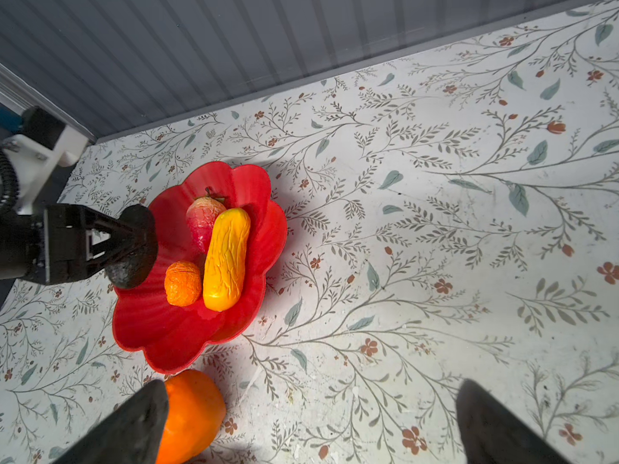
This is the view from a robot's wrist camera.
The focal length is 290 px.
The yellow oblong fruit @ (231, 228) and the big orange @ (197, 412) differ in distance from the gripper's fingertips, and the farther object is the yellow oblong fruit.
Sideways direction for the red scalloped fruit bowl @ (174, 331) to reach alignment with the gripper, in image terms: right.
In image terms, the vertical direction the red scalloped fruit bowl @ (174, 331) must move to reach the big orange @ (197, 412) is down.
